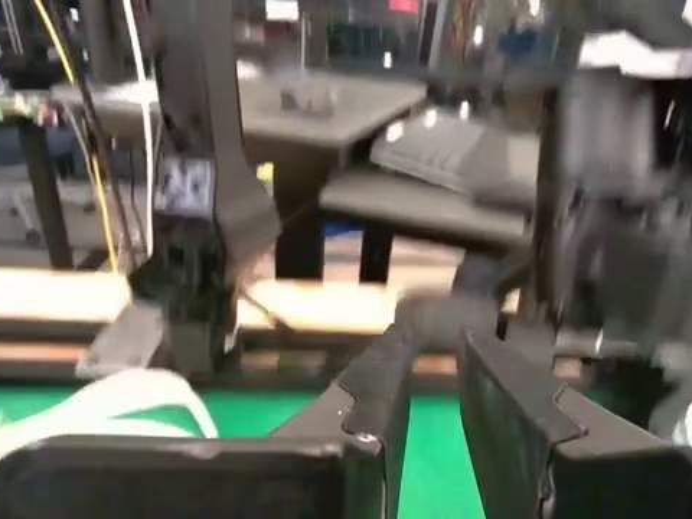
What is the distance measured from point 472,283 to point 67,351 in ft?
1.113

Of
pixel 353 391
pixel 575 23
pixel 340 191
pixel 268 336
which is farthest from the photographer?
pixel 340 191

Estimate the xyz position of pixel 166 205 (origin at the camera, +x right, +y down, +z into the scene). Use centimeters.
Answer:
(-11.6, -3.5, 31.0)

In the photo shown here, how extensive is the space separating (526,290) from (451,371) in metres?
0.207

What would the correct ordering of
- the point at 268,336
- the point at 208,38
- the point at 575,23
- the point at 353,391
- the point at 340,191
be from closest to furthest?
the point at 353,391 → the point at 575,23 → the point at 208,38 → the point at 268,336 → the point at 340,191

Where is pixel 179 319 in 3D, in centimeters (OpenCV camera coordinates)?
(-11.9, 4.3, 34.3)

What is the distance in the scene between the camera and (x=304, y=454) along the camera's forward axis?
0.114ft

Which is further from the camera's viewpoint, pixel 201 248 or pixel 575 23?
pixel 201 248

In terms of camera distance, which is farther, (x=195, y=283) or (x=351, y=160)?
(x=351, y=160)

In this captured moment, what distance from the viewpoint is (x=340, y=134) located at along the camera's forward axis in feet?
2.076

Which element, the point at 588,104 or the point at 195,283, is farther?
the point at 195,283

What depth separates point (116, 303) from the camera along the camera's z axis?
1.450 feet

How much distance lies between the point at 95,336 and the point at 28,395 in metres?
0.062

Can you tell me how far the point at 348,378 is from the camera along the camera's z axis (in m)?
0.076

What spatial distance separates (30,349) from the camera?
1.262 feet

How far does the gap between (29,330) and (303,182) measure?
347 millimetres

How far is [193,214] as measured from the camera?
0.306m

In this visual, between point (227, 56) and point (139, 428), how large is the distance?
25.4cm

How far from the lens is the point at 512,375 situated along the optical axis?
7.5cm

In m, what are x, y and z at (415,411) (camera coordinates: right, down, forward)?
(0.056, 0.121, 0.366)

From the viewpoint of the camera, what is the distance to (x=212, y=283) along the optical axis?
33.2 centimetres

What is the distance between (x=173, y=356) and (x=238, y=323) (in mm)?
58

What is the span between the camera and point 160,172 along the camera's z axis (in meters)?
0.308
